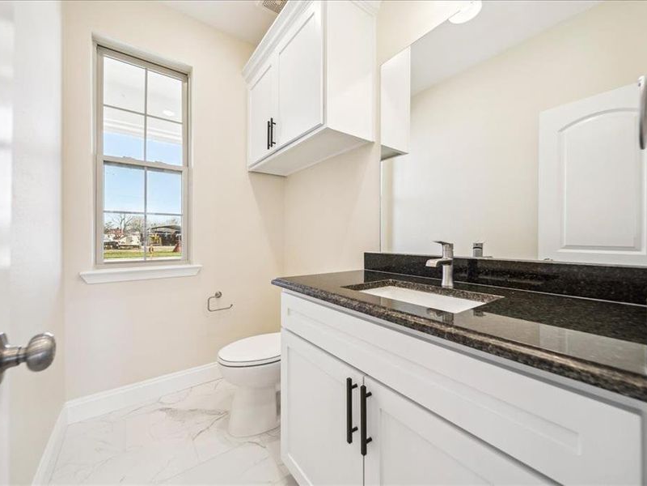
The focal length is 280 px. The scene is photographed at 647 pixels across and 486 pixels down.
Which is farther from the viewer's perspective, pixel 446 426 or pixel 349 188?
pixel 349 188

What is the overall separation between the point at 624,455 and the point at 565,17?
1.32m

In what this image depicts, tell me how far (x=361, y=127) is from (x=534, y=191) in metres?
0.90

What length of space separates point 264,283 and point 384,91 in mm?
1705

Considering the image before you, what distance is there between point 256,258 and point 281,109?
46.9 inches

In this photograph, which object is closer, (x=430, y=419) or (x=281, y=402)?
(x=430, y=419)

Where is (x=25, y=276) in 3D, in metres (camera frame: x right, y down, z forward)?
(-1.13, 0.13, 1.04)

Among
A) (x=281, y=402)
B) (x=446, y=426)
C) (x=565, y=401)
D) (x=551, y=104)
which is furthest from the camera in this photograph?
(x=281, y=402)

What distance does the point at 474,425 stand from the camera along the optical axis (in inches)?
23.7

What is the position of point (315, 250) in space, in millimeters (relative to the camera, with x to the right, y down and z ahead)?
(-70, 59, 2169)

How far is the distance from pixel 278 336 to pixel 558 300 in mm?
1464

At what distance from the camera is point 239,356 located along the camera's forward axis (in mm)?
1572

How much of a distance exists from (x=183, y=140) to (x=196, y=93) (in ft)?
1.18

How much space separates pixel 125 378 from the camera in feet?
6.06

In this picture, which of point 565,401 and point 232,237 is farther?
point 232,237

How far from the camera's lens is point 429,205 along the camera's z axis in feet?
4.72

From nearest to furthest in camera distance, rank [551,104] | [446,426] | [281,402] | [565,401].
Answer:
[565,401] < [446,426] < [551,104] < [281,402]

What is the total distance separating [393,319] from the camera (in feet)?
2.48

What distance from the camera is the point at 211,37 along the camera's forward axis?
215cm

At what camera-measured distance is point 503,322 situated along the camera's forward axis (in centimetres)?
66

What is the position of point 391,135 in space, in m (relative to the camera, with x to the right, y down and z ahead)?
(0.38, -0.60, 1.61)

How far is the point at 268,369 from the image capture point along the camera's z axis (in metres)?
1.55

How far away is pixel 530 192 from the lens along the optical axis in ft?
3.63
